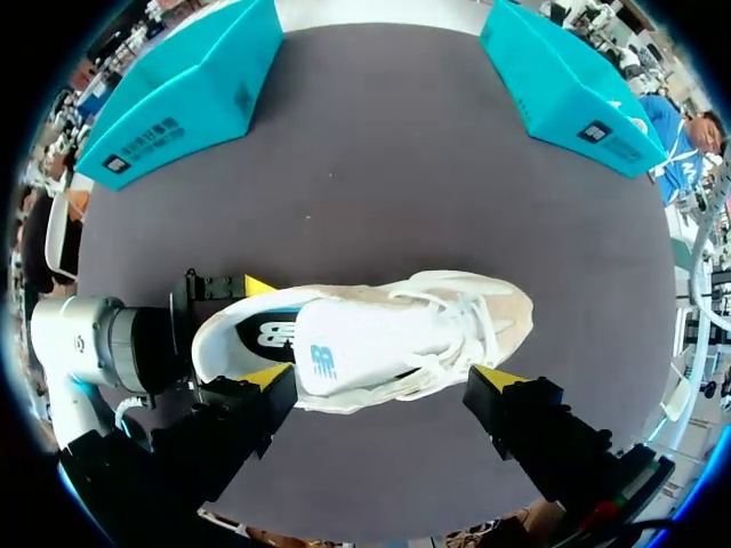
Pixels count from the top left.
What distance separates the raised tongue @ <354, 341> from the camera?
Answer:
15.0 cm
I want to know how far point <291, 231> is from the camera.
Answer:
24.1 cm
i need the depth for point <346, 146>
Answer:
25.1 cm
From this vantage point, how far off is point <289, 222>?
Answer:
24.1 cm
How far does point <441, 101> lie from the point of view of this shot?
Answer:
26.4 cm
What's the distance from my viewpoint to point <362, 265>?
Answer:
24.2 cm
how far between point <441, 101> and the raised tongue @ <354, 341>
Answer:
33.1 cm
